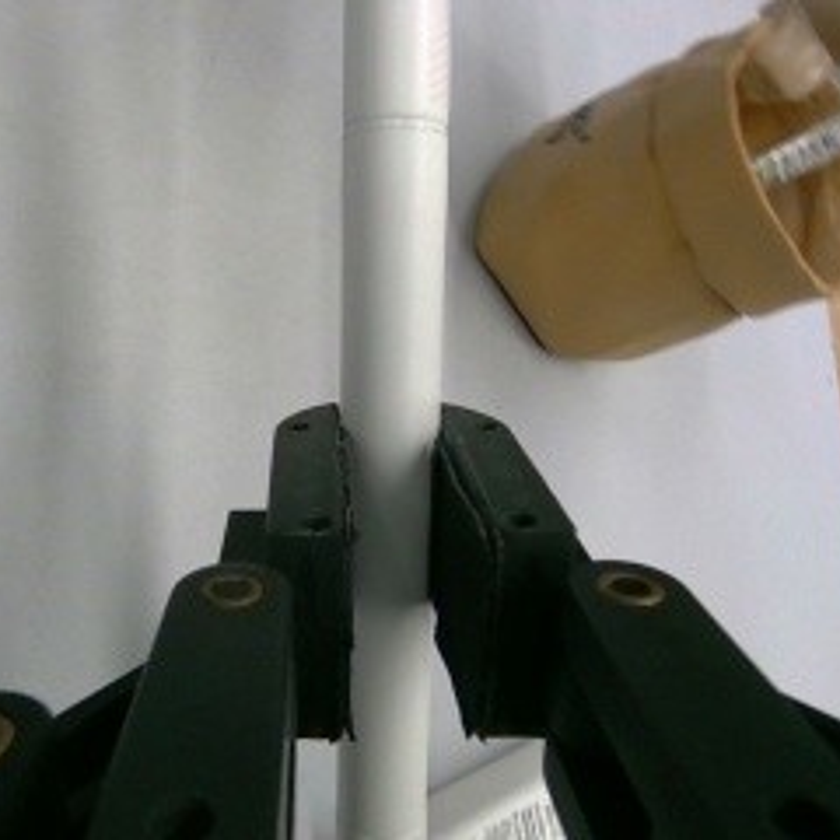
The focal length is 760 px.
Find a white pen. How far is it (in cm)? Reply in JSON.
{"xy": [393, 264], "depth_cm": 9.0}
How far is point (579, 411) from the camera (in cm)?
24.2
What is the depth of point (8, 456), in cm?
13.7
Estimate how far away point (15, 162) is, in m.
0.148
